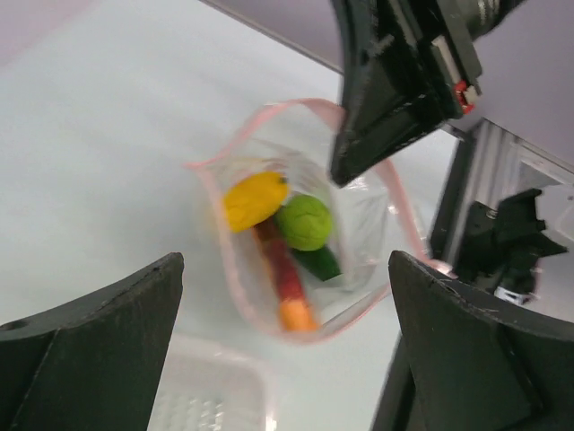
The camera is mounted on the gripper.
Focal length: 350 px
(1) Forward gap along the tool axis between gripper tips and the carrot (cm)? Tell me briefly.
Solution: Estimated 4.3 cm.
(2) how far forward must the claw go to be level with the lime ball
Answer in cm. Tell me briefly.
Solution: Estimated 18.7 cm.
(3) How far should I advance the hand so its fingertips are level with the yellow fruit (cm)? Tell me briefly.
Solution: Estimated 17.4 cm.
(4) how far sideways is the yellow fruit from the tool tip
Answer in cm. Tell me briefly.
Solution: Looks like 3.6 cm left.
(5) Does the lime ball sit on the left-hand side of the gripper in this picture? Reply YES or NO.
Solution: NO
